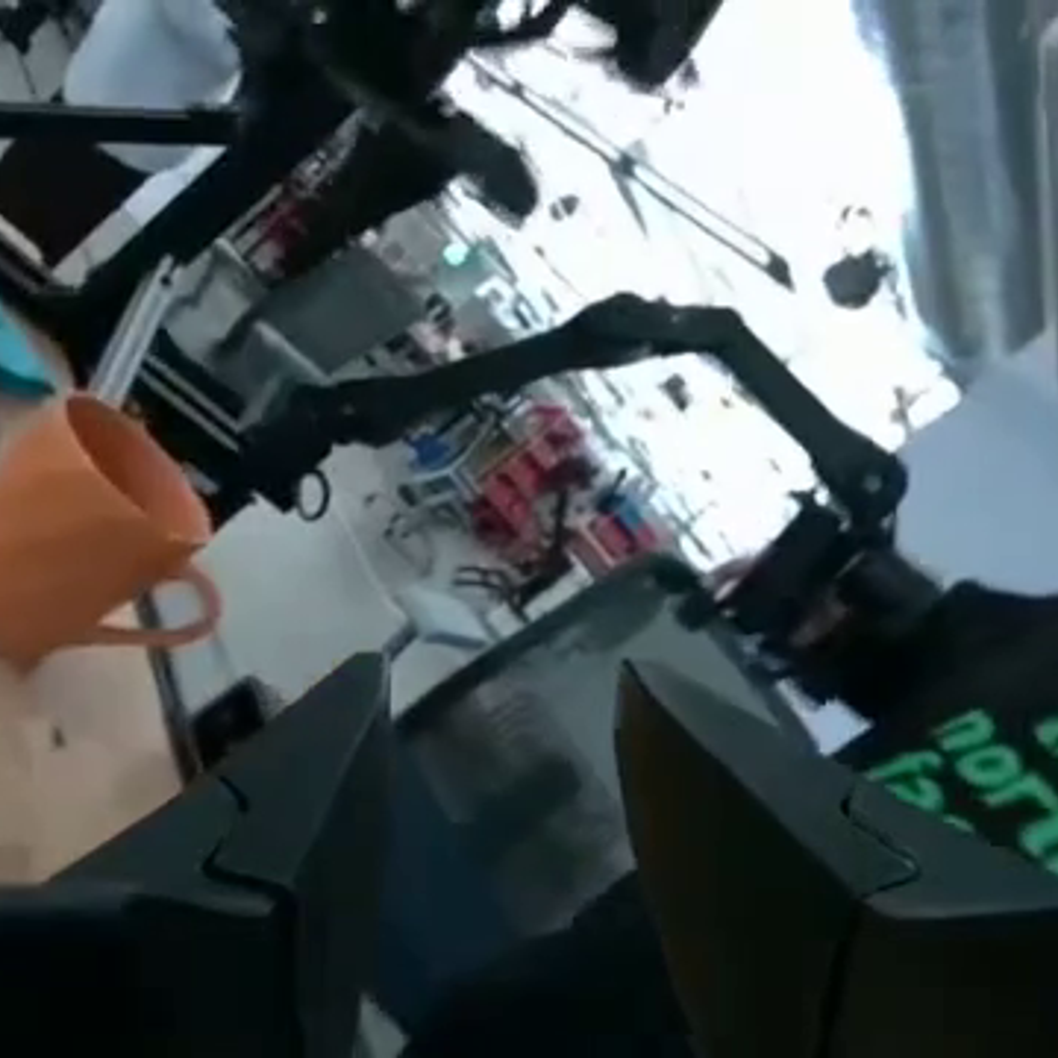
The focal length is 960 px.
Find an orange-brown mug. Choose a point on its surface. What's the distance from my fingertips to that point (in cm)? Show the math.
Where the fingertips would meet: pixel (520, 704), depth ≈ 11.0 cm
Orange-brown mug: pixel (77, 530), depth ≈ 39.2 cm
Ahead = object depth − fingertip depth = 39.2 − 11.0 = 28.2 cm
Right of the fingertips ≈ -15.6 cm
Down from the fingertips ≈ -2.2 cm
Straight-line distance = √(ahead² + right² + down²) = √(28.2² + (-15.6)² + (-2.2)²) = 32.3 cm
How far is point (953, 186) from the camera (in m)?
3.413
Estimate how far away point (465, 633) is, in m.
1.527
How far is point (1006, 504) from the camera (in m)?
3.390
